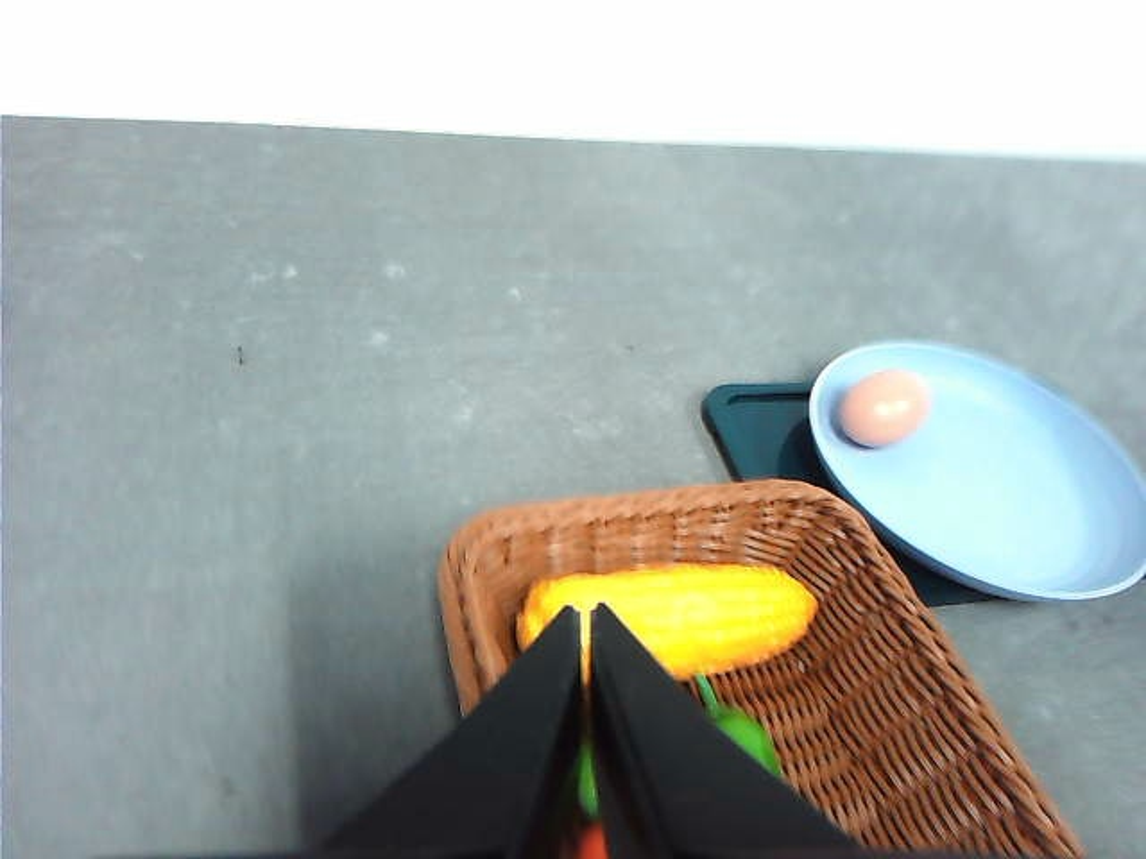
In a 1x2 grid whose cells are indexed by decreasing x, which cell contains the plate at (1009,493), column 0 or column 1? Column 0.
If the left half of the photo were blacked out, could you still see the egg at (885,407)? Yes.
